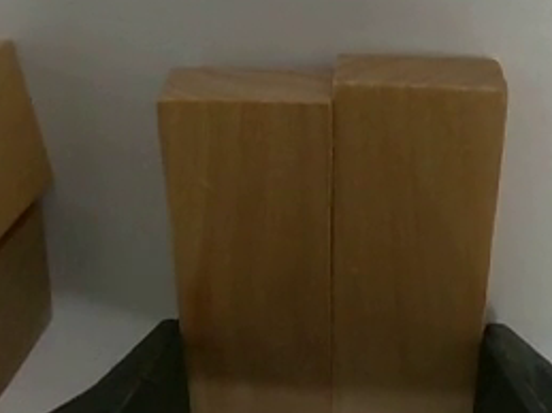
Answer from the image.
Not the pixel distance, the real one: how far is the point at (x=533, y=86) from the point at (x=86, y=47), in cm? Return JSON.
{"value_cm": 6.9}
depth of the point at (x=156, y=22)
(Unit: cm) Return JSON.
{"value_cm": 13.0}
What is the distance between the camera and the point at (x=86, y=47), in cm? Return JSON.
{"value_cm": 13.4}
